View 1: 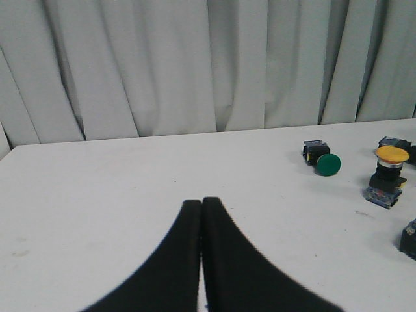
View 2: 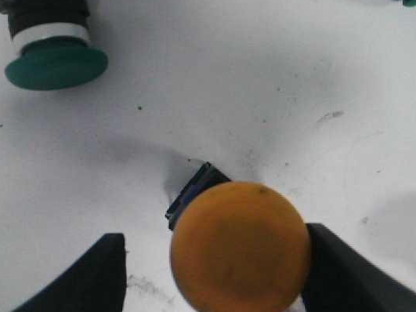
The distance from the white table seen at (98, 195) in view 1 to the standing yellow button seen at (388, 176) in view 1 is 441 mm.
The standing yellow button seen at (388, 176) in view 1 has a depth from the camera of 446 mm.
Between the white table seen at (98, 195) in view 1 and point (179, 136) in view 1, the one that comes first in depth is the white table seen at (98, 195) in view 1.
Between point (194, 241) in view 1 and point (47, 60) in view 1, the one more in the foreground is point (194, 241) in view 1.
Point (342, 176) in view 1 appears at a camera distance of 569 mm.
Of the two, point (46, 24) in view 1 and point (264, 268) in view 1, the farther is point (46, 24) in view 1.
